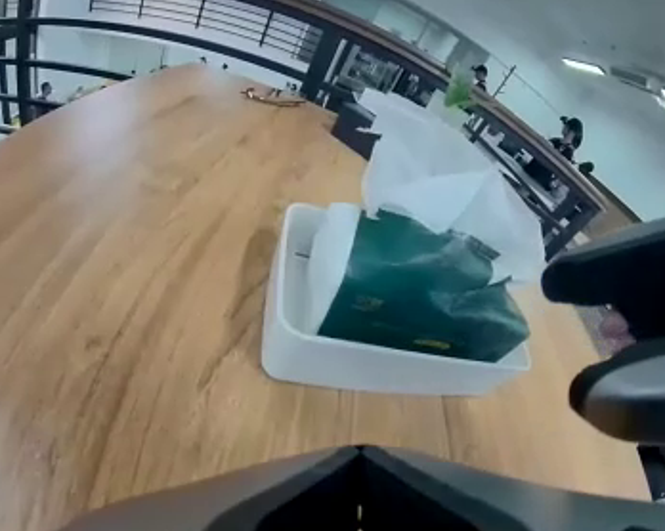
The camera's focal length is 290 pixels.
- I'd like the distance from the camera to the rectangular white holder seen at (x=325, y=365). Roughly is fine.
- About 166 mm.
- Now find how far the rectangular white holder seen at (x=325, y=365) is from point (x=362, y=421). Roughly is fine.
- Approximately 55 mm.
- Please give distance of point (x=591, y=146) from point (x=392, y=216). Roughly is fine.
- I get 6086 mm.
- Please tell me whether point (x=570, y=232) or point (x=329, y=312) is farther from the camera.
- The more distant is point (x=570, y=232).
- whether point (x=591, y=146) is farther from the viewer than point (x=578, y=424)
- Yes.
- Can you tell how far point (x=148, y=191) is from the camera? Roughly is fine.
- Looks like 256 mm.
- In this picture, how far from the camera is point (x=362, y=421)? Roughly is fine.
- Somewhere near 181 mm.
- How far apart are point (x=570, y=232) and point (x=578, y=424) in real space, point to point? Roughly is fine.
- Roughly 1269 mm in a straight line.
